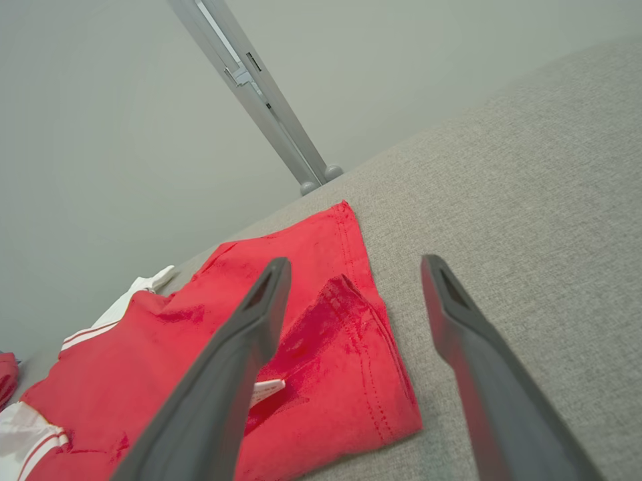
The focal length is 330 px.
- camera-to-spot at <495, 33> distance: 506 millimeters.
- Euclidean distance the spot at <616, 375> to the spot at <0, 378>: 627 millimeters.
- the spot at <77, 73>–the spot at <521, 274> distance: 701 millimeters.
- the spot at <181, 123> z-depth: 626 millimeters.
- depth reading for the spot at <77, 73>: 551 millimeters.
